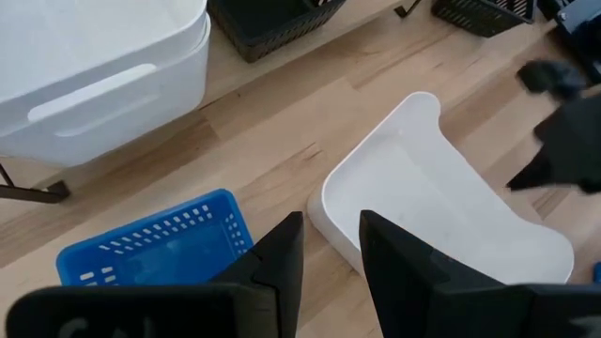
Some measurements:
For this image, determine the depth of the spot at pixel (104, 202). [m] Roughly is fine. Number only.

0.25

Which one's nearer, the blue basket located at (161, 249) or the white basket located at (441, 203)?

blue basket

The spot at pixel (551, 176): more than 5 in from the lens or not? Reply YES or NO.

YES

